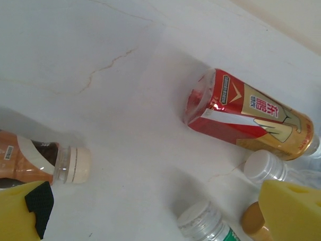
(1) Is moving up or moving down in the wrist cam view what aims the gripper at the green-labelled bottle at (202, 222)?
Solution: down
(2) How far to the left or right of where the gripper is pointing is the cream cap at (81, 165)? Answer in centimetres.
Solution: left by 6.2
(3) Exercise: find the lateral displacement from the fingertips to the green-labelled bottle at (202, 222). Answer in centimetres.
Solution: right by 4.2
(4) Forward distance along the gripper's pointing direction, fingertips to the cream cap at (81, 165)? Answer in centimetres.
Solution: 7.1
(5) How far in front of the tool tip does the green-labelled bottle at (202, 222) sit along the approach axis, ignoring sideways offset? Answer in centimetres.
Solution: 5.3
